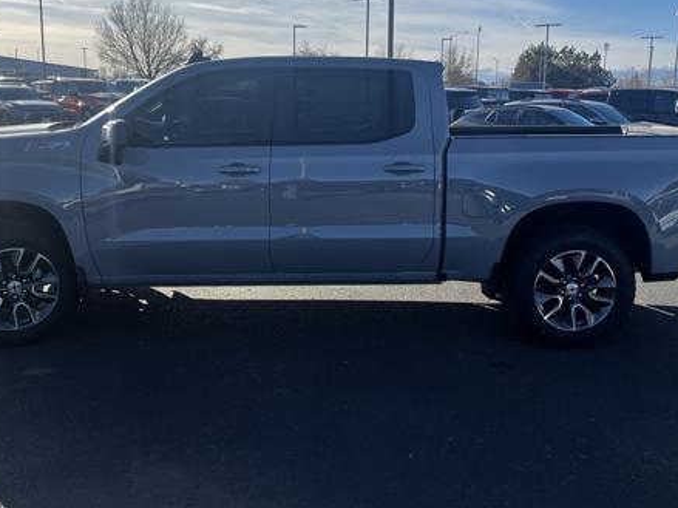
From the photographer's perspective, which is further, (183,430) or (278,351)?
(278,351)

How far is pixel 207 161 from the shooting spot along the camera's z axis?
511 cm

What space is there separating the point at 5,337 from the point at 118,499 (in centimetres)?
227

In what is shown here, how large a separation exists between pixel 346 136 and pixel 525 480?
8.46 ft

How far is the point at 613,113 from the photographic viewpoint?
1683 centimetres

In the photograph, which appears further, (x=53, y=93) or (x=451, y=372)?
(x=53, y=93)

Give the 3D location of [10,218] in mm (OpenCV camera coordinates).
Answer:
(-2275, -246, 5236)

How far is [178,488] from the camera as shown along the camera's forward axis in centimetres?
355

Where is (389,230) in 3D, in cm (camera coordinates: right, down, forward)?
(35, -16, 527)

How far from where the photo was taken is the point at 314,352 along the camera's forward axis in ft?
17.5

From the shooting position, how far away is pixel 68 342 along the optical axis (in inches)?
215

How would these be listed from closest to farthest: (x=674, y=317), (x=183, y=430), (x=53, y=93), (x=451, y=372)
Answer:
(x=183, y=430), (x=451, y=372), (x=674, y=317), (x=53, y=93)

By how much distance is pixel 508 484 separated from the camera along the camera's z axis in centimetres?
361

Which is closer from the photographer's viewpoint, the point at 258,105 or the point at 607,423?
the point at 607,423

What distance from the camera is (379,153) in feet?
17.1

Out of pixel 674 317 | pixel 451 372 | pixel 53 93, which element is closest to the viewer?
pixel 451 372

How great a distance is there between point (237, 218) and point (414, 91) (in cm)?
152

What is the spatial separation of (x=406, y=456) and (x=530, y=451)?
2.07 feet

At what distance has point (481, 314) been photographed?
6383 millimetres

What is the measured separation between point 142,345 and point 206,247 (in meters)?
0.87

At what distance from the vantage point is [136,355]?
5.21 meters

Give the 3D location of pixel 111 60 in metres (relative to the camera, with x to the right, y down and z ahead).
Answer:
(-16.38, -13.92, 54.18)

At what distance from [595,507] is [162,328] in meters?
3.48
